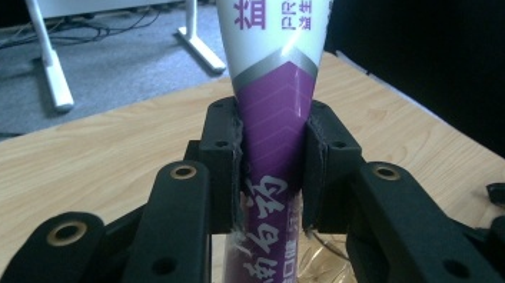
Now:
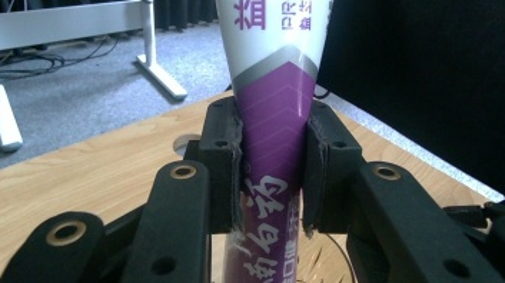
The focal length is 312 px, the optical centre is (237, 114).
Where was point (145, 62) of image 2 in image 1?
[185, 34]
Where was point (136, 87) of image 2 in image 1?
[176, 59]
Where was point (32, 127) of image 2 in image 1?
[81, 91]
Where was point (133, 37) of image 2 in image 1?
[174, 9]
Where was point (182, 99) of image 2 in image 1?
[220, 72]
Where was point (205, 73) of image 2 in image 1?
hidden
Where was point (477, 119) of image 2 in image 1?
out of view
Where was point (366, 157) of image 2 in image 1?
[414, 133]
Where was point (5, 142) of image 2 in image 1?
[58, 103]
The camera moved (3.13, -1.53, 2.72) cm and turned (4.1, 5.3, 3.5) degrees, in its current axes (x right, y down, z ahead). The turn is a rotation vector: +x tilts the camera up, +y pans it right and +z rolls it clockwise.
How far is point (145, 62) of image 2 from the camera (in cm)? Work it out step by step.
In image 1: (185, 34)
Lens distortion: small
With the camera's turn undone = (185, 34) rotated by (-4.1, -5.3, -3.5) degrees = (152, 60)
Disparity in x = 152 - 145 = 7 px, too small to triangulate
Estimated depth ≈ 170.4 cm
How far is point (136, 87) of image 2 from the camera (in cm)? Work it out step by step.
In image 1: (176, 59)
Lens distortion: small
With the camera's turn undone = (176, 59) rotated by (-4.1, -5.3, -3.5) degrees = (144, 86)
Disparity in x = 144 - 136 = 8 px, too small to triangulate
Estimated depth ≈ 158.7 cm
